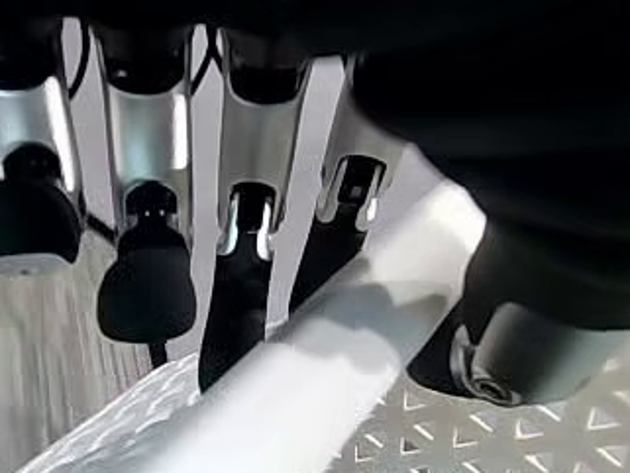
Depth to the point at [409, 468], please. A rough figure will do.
around 20 centimeters
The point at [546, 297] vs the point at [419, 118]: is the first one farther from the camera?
yes
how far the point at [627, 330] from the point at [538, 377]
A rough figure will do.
around 2 centimeters
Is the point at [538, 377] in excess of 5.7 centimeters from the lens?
yes
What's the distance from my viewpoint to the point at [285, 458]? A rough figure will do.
around 8 centimeters
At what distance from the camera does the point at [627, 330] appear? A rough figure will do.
around 10 centimeters
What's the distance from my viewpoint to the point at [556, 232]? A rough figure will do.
around 8 centimeters
